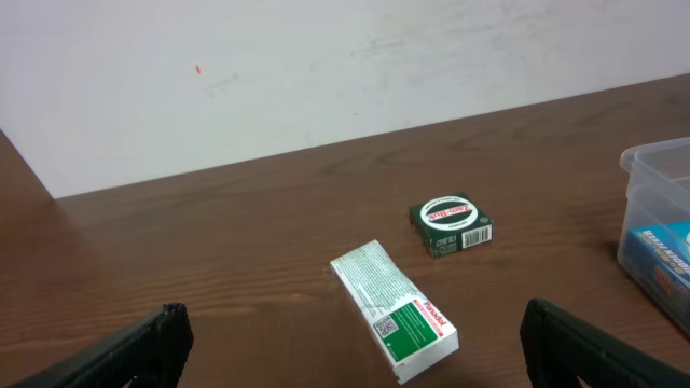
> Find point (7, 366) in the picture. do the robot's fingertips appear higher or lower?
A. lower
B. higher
B.
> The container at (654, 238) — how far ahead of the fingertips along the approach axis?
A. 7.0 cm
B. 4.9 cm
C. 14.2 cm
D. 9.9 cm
C.
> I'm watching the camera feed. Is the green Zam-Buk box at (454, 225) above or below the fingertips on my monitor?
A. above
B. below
A.
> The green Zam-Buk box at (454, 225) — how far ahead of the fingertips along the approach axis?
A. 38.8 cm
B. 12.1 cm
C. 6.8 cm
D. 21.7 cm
D.
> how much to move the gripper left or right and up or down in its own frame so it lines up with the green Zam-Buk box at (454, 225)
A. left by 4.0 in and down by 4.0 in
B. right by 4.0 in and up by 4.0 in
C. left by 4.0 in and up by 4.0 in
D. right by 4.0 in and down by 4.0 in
D.
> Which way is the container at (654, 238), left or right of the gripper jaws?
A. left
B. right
B.
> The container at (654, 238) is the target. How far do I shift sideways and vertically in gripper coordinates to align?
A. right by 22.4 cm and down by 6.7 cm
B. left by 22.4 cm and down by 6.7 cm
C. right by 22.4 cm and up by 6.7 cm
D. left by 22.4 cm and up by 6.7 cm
A.
